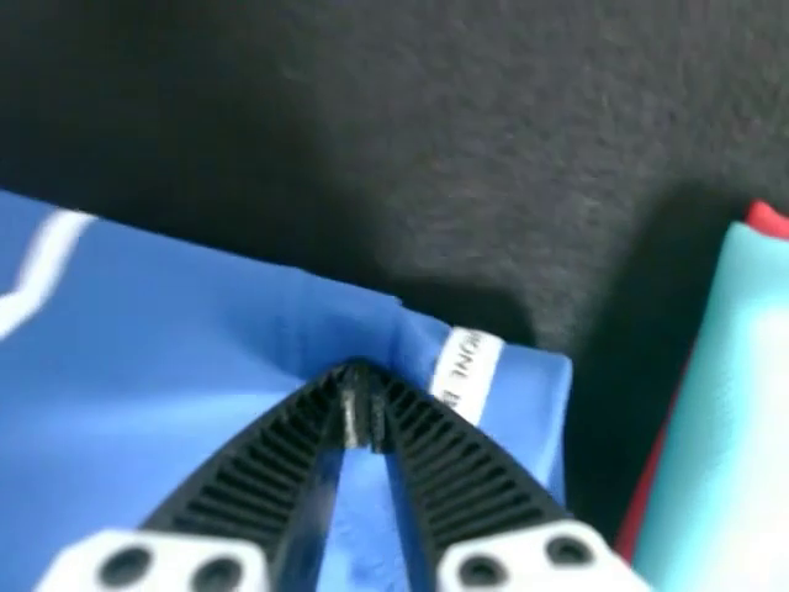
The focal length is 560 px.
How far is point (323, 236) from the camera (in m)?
0.135
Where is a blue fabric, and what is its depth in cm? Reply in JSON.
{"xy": [162, 358], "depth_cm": 12.9}
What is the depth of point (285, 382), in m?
0.132
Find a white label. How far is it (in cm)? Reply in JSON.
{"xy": [462, 371], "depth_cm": 12.3}
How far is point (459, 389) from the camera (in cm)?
12.3
